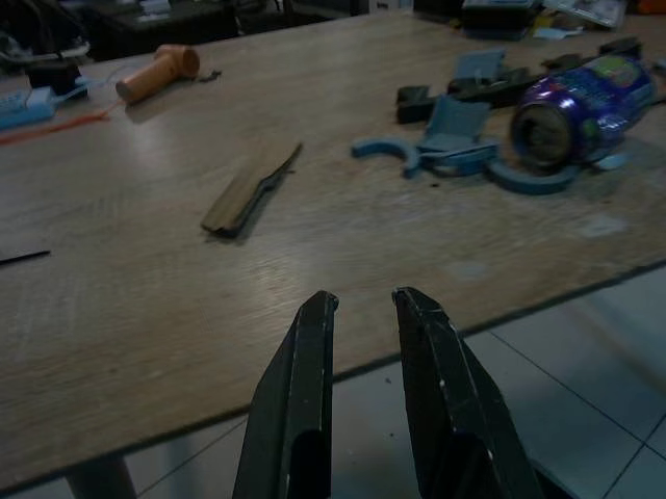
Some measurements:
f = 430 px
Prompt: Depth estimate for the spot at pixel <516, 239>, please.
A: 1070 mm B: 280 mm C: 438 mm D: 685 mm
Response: B

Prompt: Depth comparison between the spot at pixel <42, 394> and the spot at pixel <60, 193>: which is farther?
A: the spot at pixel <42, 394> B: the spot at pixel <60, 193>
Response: B

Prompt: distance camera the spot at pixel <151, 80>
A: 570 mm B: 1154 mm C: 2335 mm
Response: A

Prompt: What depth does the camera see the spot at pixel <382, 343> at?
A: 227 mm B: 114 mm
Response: A

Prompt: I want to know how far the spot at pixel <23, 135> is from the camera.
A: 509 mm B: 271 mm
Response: A

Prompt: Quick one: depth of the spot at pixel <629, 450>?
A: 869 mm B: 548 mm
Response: A

